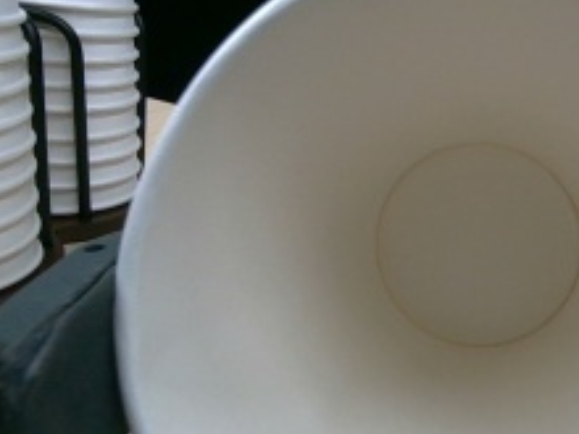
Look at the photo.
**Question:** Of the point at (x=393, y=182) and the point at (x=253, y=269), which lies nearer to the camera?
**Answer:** The point at (x=253, y=269)

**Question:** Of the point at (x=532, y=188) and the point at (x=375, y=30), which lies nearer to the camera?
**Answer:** The point at (x=375, y=30)

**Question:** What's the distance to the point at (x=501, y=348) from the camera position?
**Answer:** About 121 mm

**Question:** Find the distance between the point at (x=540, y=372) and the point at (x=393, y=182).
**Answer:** About 47 mm

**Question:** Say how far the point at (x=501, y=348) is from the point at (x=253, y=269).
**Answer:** About 64 mm

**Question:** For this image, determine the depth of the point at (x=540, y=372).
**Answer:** About 102 mm

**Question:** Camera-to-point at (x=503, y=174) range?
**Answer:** About 112 mm

